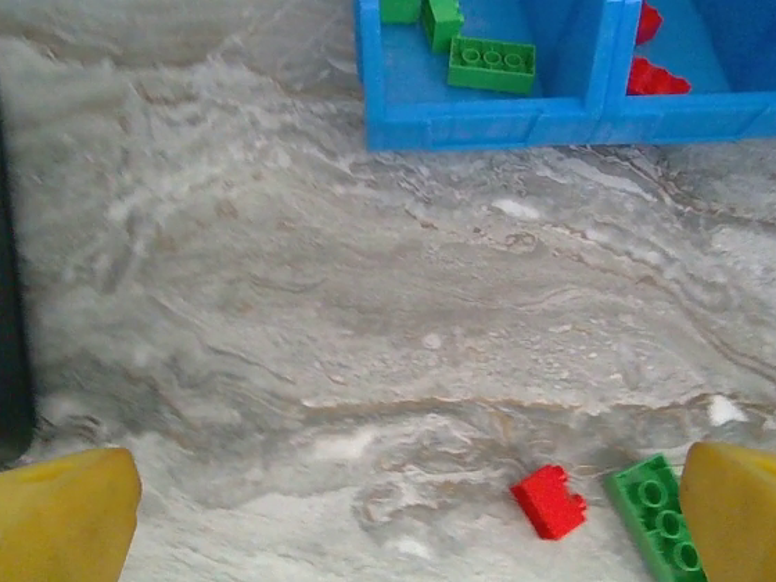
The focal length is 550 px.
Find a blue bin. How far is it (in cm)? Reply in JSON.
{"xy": [747, 29], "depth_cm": 40.8}
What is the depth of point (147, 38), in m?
0.443
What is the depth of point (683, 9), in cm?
46.7
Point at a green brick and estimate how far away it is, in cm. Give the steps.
Pixel: (480, 64)
Opposite edges: (449, 60), (535, 70)
Span in the image = √((535 - 449)² + (70 - 60)²) = 87 px
Physical span ≈ 6.6 cm
Distance = focal length · physical span / span in the image = 550 · 6.6 / 87 = 41.7 cm
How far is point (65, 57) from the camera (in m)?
0.431
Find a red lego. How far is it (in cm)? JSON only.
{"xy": [556, 510], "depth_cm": 26.9}
